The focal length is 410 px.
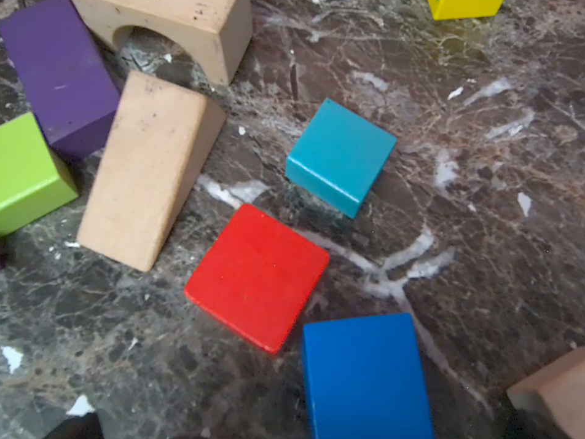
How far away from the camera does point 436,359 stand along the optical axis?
135mm

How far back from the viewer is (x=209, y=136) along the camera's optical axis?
0.150 m

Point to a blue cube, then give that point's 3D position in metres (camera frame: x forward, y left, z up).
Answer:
(367, 387), at (0.104, -0.018, -0.039)

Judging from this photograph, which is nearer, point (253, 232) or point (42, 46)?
point (253, 232)

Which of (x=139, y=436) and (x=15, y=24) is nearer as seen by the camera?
(x=139, y=436)

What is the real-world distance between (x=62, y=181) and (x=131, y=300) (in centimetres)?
4.4

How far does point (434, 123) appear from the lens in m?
0.165

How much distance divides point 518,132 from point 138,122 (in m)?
0.145

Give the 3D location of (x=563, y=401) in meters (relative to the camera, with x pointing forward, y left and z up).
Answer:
(0.113, -0.073, -0.046)

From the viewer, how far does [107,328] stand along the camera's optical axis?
0.137 meters

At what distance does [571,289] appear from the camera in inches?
5.63

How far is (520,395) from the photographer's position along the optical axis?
124 millimetres

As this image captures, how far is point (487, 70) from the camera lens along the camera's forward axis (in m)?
0.174

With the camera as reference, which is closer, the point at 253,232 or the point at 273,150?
the point at 253,232

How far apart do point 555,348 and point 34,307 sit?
0.173m

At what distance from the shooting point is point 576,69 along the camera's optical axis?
0.174 m

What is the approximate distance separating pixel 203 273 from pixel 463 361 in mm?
87

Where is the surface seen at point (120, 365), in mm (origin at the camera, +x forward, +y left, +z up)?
(134, 54, -43)
